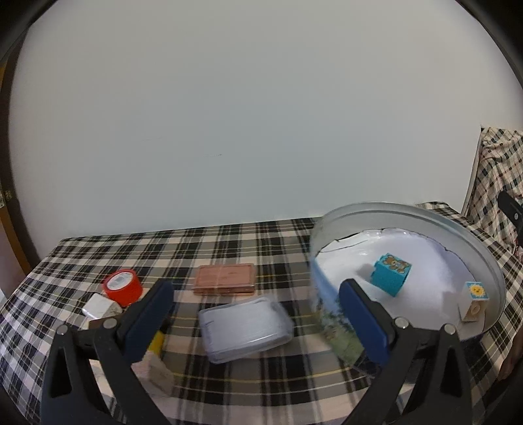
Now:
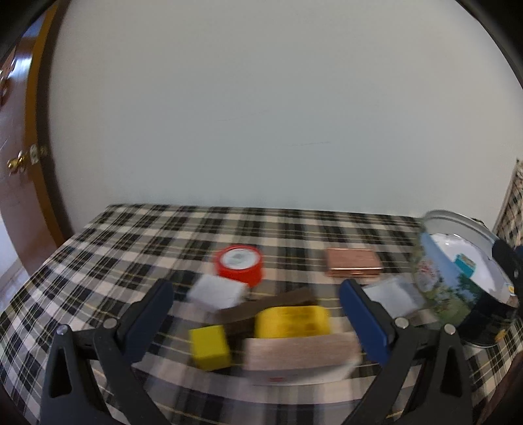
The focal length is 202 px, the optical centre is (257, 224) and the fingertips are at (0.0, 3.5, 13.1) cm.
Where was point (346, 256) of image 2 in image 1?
[217, 273]
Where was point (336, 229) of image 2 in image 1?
[234, 243]
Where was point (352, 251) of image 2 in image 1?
[226, 268]
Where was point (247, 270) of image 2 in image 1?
[119, 290]
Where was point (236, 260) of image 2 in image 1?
[116, 282]
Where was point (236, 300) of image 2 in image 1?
[104, 314]
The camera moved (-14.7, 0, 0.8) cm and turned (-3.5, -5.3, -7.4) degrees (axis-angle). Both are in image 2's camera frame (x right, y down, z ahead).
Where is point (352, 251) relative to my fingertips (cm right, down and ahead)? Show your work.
Match in image 1: (226, 268)
Lens distortion: too large to triangulate
Estimated depth ≈ 24.5 cm
Right of the camera ≈ 12.6 cm
Down from the camera ≈ 3.6 cm
From the fingertips = (right, down, depth) - fingertips = (12.6, 3.6, 24.5) - (0.0, 3.5, 13.1) = (12.6, 0.1, 11.4) cm
Is that point where the fingertips would close? no
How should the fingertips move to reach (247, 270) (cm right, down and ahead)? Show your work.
Match in image 1: (119, 290)
Lens distortion: too large to triangulate
Estimated depth ≈ 20.7 cm
Right of the camera = (x - centre x) · depth / focal length = (247 - 257) · 20.7 / 202 = -1.0 cm
Down from the camera = (y - centre y) · depth / focal length = (270 - 224) · 20.7 / 202 = 4.7 cm
From the fingertips = (right, down, depth) - fingertips = (-1.0, 4.7, 20.7) - (0.0, 3.5, 13.1) = (-1.0, 1.2, 7.6) cm
Is that point where the fingertips would close? no
